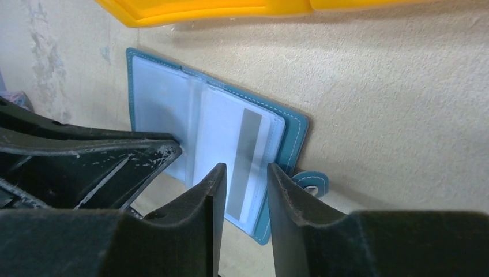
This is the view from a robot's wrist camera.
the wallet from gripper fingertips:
3 centimeters.
